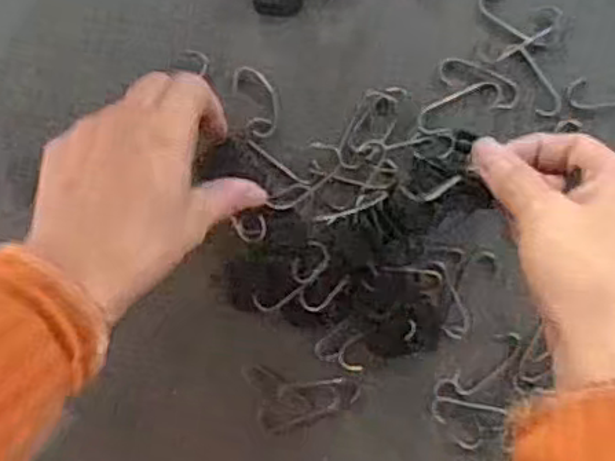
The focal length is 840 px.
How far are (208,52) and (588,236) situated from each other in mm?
200

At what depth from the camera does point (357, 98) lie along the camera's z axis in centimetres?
42.4

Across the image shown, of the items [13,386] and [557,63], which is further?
[557,63]

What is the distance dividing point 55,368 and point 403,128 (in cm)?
21.0

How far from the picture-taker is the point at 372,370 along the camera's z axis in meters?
0.45

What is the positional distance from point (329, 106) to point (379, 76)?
29 millimetres

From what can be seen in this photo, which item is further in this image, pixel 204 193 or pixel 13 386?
pixel 204 193

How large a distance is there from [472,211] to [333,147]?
78 mm

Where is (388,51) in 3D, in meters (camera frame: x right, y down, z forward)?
(0.040, -0.090, 0.421)

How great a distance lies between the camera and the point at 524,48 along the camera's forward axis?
1.382 ft

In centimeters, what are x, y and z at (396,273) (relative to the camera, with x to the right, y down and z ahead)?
(4.5, 2.1, 43.6)

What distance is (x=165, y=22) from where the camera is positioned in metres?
0.41

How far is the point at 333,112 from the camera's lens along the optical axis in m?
0.42

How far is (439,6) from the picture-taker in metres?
0.42

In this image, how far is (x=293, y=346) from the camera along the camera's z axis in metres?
0.44

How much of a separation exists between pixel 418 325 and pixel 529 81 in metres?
0.14

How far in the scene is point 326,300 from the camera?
436mm

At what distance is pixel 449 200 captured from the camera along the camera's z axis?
1.415 ft

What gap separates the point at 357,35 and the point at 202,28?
77 millimetres

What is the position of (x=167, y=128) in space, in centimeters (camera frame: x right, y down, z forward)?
(-6.0, -4.4, 35.6)
